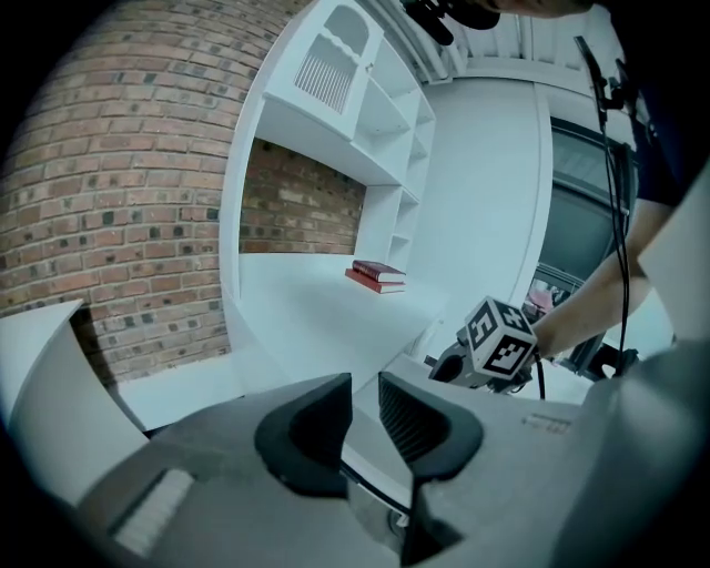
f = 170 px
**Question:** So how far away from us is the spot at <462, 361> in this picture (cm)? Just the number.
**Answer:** 23.2

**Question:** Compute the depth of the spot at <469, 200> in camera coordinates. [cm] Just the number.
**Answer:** 94.1

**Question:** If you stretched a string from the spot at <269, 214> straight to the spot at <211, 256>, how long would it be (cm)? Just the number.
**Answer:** 28.3

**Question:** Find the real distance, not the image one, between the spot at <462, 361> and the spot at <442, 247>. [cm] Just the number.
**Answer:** 101.1

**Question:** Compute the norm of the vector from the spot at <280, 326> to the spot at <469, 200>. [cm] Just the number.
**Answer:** 129.8

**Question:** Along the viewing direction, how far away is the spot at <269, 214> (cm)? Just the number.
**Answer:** 61.6

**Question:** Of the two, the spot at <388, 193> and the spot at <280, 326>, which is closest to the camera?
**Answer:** spot at <280, 326>

